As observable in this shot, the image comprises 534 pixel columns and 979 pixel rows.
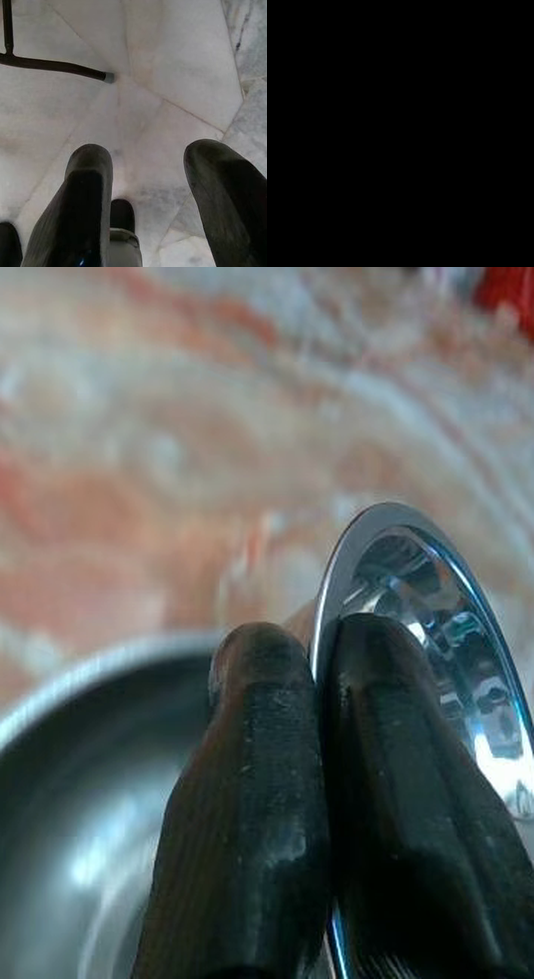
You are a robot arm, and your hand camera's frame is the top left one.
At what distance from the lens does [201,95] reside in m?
0.689

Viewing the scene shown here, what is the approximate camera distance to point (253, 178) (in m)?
0.072

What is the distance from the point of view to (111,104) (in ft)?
2.230

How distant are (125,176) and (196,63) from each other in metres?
0.329

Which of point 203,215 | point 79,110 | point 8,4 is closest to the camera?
point 203,215

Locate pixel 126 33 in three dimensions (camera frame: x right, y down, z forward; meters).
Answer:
(-0.018, -0.252, 0.711)

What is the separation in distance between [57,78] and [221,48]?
1.358 ft

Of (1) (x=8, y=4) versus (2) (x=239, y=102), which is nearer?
(1) (x=8, y=4)

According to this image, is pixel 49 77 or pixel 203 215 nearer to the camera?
pixel 203 215

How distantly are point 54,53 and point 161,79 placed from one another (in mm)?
277

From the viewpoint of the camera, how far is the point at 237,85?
696 millimetres

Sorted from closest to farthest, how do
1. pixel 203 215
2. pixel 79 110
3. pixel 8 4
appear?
1. pixel 203 215
2. pixel 8 4
3. pixel 79 110

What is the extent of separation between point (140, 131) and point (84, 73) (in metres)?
0.188

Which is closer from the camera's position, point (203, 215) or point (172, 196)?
point (203, 215)

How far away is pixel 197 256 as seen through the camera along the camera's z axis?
632 mm

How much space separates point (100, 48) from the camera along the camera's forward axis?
0.703 meters

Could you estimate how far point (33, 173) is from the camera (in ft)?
2.136

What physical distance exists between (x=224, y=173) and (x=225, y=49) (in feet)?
2.303

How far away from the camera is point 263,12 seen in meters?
0.732

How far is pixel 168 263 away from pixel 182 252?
0.132ft

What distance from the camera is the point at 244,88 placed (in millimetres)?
696

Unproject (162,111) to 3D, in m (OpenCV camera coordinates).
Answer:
(0.069, -0.052, 0.680)

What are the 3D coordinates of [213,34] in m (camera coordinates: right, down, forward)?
(0.199, -0.247, 0.717)
